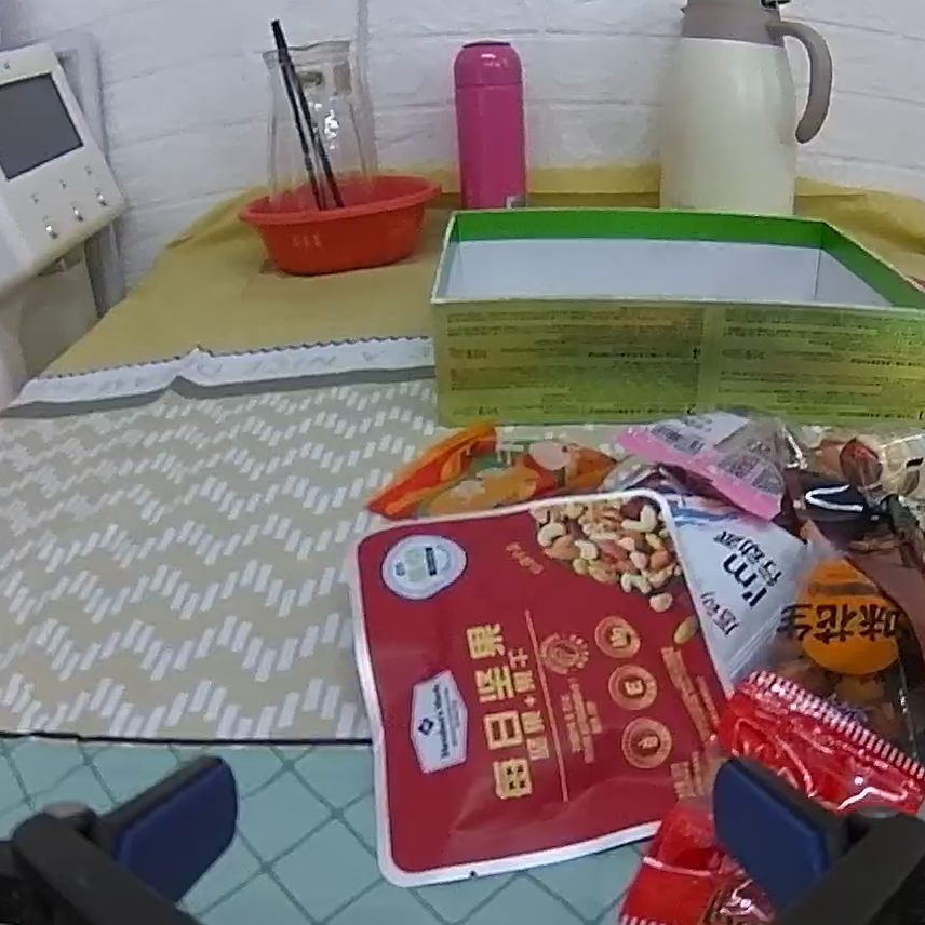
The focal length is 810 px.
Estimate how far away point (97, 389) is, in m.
0.492
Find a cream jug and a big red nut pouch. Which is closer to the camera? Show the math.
Cream jug: at (740, 104), depth ~ 60.9 cm
Big red nut pouch: at (538, 671), depth ~ 24.3 cm
Depths: 24.3 < 60.9
Answer: big red nut pouch
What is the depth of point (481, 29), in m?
0.668
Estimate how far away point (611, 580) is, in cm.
26.9
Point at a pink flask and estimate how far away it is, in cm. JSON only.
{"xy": [492, 124], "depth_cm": 65.5}
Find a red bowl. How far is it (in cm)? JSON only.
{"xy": [340, 220], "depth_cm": 61.8}
